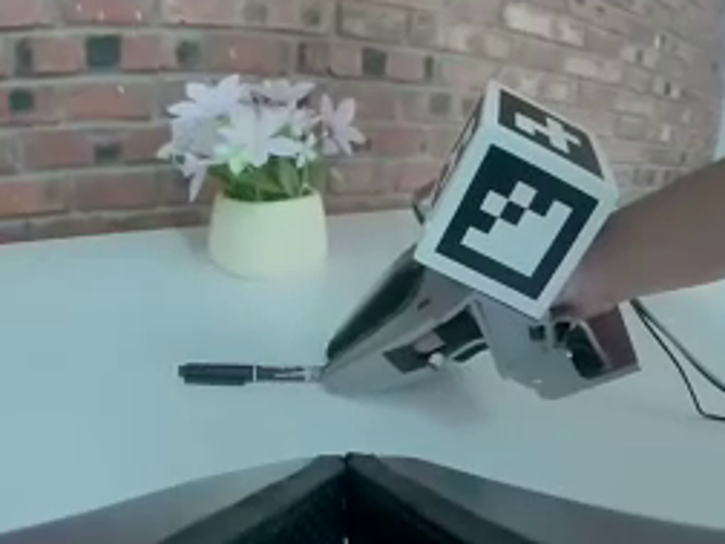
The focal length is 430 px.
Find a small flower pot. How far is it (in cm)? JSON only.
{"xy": [254, 240], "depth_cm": 42.3}
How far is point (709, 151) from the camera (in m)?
1.19
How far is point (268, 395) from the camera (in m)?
0.27
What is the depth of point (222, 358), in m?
0.31
